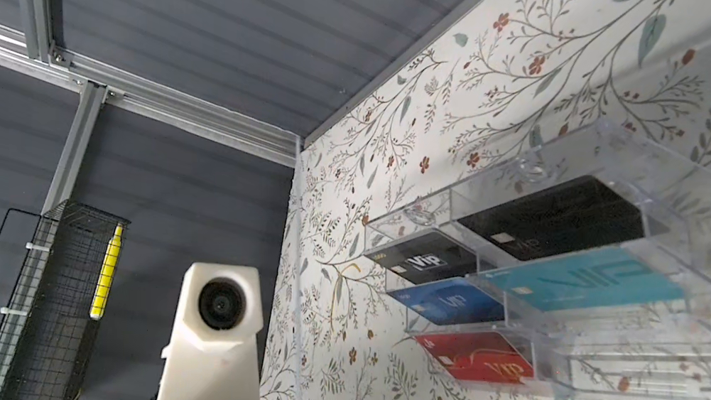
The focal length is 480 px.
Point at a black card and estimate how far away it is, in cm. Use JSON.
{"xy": [571, 217], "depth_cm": 23.6}
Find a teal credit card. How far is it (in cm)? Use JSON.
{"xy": [594, 278], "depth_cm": 23.8}
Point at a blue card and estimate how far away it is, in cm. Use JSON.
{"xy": [448, 303], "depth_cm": 33.8}
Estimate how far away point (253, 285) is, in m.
0.221
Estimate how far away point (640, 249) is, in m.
0.207
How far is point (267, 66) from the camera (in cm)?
74.4
